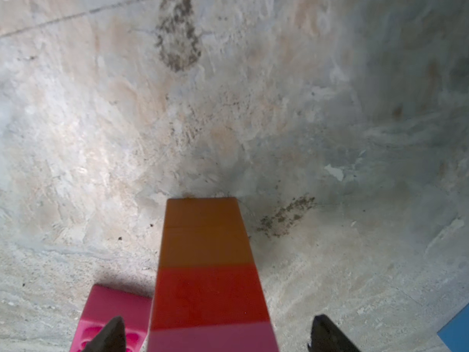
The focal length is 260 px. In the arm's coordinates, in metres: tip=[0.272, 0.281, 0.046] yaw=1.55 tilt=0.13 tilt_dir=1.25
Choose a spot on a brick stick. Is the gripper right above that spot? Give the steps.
Brick stick: at (205, 253)
Spot straight below the gripper: (206, 249)
Offset right in the picture ≈ -0.003 m
Offset up in the picture ≈ 0.027 m
Picture right, in the arm's axes = (cos(yaw), sin(yaw)) = (cos(1.55), sin(1.55)) = (0.021, 1.000)
Picture up, in the arm's axes = (-sin(yaw), cos(yaw)) = (-1.000, 0.021)
Move = offset right * picture right + offset up * picture up = -0.003 * (0.021, 1.000) + 0.027 * (-1.000, 0.021) = (-0.027, -0.002) m
Goal = tip + move = (0.272, 0.281) + (-0.027, -0.002) = (0.245, 0.279) m
Length of the move = sqrt((-0.027)^2 + (-0.002)^2) = 0.027 m
Lined up (within 0.02 m)? 0.027 >= 0.02, so no
